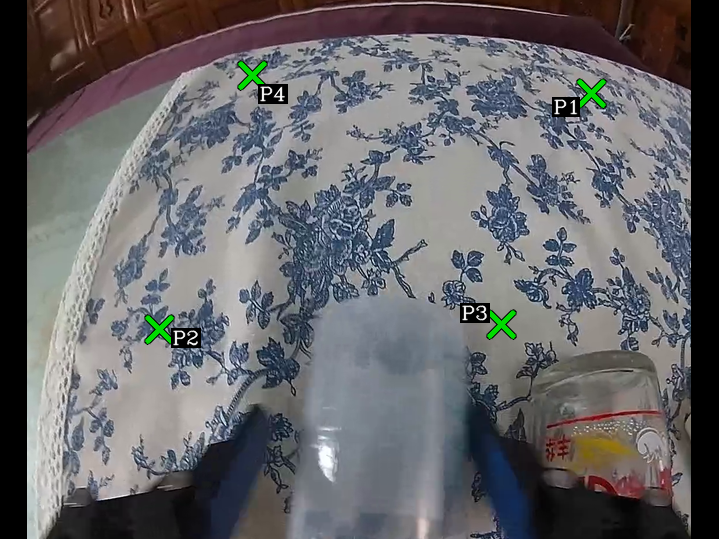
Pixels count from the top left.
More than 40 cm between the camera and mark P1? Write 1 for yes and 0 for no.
0
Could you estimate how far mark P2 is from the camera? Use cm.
17.2
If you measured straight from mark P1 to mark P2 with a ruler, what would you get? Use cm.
40.5
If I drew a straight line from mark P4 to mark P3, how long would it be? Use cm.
32.2
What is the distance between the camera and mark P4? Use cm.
31.1
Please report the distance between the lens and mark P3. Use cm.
15.5
